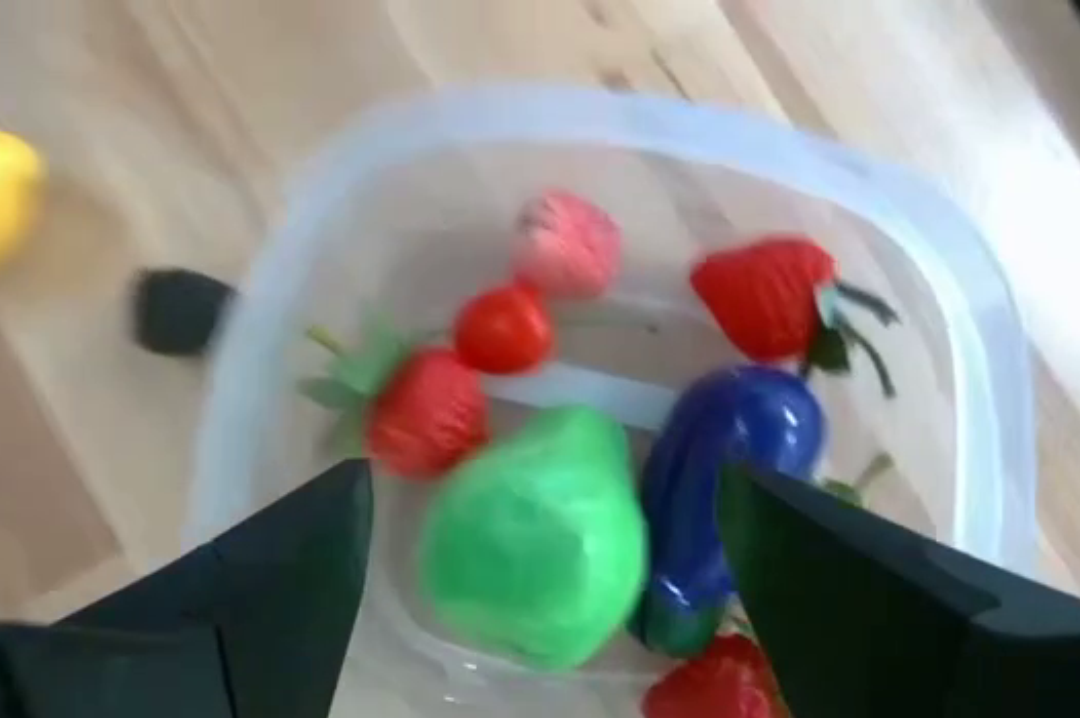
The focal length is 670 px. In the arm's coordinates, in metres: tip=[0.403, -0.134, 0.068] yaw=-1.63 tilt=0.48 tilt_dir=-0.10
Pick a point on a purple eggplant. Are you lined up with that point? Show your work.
Purple eggplant: at (686, 476)
Spot straight below the gripper: (535, 480)
Gap right in the picture ≈ 0.037 m
Gap up in the picture ≈ 0.000 m
Picture right, in the arm's axes = (cos(yaw), sin(yaw)) = (cos(-1.63), sin(-1.63)) = (-0.059, -0.998)
Picture up, in the arm's axes = (-sin(yaw), cos(yaw)) = (0.998, -0.059)
Move = gap right · picture right + gap up · picture up = 0.037 · (-0.059, -0.998) + 0.000 · (0.998, -0.059) = (-0.002, -0.037) m
New position = tip + move = (0.403, -0.134) + (-0.002, -0.037) = (0.401, -0.171) m
Length of the move = √((-0.002)² + (-0.037)²) = 0.037 m
Lined up (within 0.02 m)? 0.037 ≥ 0.02, so no
